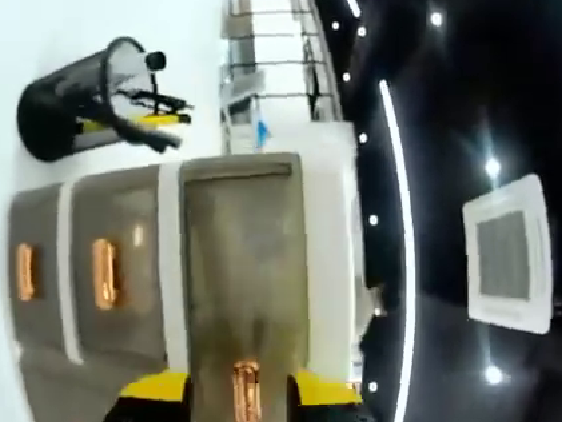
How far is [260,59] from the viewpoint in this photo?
15.194 feet

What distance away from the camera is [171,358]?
0.113 m

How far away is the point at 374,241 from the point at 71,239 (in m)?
4.810

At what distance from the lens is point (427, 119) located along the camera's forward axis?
280.1 cm

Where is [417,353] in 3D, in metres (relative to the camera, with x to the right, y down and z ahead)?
(1.886, 1.814, 3.125)

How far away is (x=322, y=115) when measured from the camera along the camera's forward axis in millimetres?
4831

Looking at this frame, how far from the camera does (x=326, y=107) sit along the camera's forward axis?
481.8 centimetres

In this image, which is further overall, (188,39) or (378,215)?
(378,215)

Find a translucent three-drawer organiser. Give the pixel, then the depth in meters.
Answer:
(95,314), 0.117 meters

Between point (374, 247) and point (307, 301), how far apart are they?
4.787 meters

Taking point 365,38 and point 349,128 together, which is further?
point 349,128

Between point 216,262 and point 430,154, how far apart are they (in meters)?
3.292

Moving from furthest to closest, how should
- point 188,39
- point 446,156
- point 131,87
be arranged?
point 446,156 → point 188,39 → point 131,87

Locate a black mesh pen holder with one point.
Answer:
(75,112)

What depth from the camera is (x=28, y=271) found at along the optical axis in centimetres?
11.8

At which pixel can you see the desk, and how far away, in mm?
(127, 234), 123 mm

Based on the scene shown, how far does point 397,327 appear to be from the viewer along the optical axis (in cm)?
378.9

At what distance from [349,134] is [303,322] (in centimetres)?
516.6

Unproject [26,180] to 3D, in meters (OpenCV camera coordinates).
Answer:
(-0.194, -0.031, 0.152)

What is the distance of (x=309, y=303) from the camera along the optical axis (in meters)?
0.117
